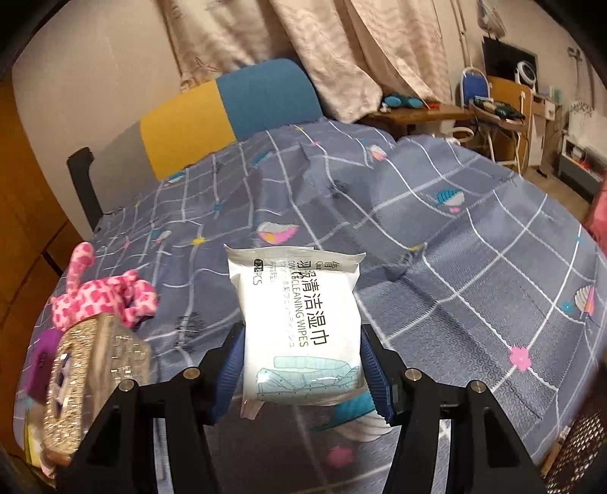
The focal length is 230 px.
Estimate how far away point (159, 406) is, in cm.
5.6
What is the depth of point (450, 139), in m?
0.770
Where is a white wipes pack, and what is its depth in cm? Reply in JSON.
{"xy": [296, 297], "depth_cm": 11.1}
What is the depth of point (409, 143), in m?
0.390
